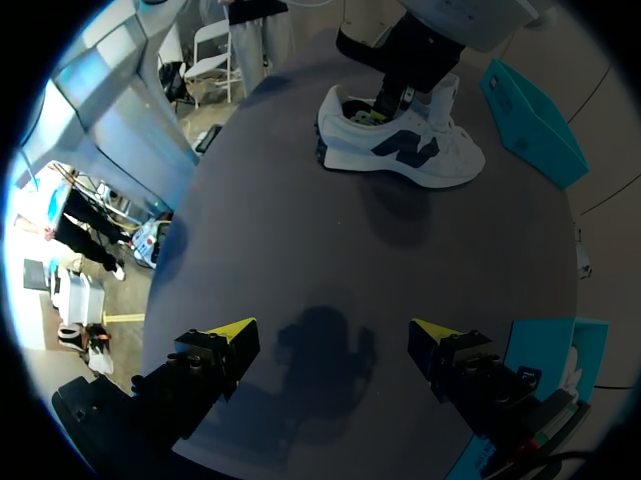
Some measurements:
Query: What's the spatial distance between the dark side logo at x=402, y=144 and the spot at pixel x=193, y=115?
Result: The straight-line distance between the dark side logo at x=402, y=144 and the spot at pixel x=193, y=115 is 222.0 cm.
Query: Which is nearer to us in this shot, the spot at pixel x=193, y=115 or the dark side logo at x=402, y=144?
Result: When the spot at pixel x=193, y=115 and the dark side logo at x=402, y=144 are compared by distance to the camera, the closer is the dark side logo at x=402, y=144.
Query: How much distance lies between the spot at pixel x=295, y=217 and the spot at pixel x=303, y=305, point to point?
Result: The estimated distance from the spot at pixel x=303, y=305 to the spot at pixel x=295, y=217 is 12.6 cm.
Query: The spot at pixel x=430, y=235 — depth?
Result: Relative to the camera, the spot at pixel x=430, y=235 sits at a depth of 29.6 cm.
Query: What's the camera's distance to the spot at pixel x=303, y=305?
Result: The distance between the lens and the spot at pixel x=303, y=305 is 27.1 cm.
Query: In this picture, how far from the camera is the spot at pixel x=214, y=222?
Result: The camera's distance to the spot at pixel x=214, y=222 comes out to 30.2 cm.
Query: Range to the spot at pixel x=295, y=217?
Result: The z-distance from the camera to the spot at pixel x=295, y=217 is 30.3 cm.
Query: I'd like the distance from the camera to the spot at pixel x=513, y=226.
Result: Measured from the camera, the spot at pixel x=513, y=226 is 30.2 cm away.
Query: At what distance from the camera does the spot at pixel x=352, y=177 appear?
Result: The spot at pixel x=352, y=177 lies at roughly 32.1 cm from the camera.
